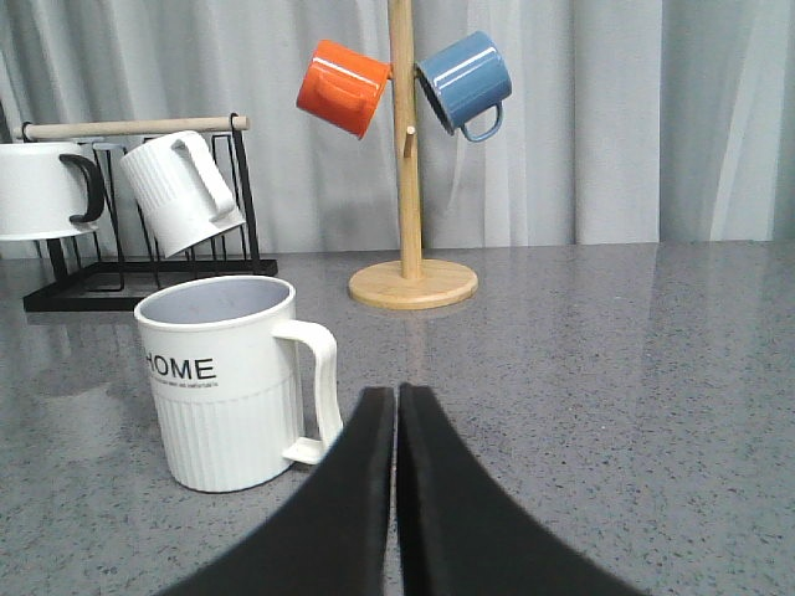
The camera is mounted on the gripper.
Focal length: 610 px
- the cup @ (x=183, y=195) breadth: 8.1 centimetres.
